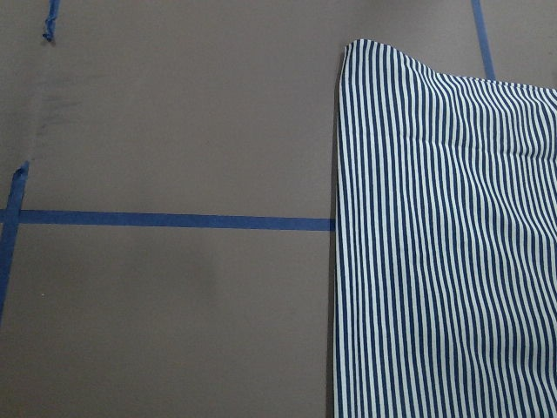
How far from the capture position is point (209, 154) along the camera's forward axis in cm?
32.2

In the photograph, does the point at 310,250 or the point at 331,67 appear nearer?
the point at 310,250

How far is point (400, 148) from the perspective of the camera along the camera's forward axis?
0.345 metres

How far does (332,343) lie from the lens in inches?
11.56

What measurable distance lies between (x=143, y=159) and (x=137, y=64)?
0.282 feet

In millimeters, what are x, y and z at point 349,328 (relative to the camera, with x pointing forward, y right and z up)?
(297, 52, -86)

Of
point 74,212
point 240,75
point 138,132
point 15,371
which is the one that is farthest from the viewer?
point 240,75

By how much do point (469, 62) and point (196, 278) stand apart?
32.4 cm

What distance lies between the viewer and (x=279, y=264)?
0.305 m

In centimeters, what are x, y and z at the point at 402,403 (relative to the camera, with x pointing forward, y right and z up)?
(28.7, 8.8, -13.6)

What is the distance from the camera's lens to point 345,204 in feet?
1.061

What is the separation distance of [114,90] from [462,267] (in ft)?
1.034

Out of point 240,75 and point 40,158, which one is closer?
point 40,158

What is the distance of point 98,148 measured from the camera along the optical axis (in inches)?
12.26

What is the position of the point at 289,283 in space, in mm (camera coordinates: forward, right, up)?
(302, 8, -54)

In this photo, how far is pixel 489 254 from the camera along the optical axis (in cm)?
33.0

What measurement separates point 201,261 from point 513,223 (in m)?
0.256

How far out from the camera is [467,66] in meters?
0.387

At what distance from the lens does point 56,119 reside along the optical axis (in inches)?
12.34

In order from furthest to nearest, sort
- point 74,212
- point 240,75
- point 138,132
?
point 240,75 → point 138,132 → point 74,212

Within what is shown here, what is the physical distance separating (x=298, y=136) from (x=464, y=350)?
0.211m

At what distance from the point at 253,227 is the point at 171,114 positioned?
11.5 centimetres

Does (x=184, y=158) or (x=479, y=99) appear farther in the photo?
(x=479, y=99)
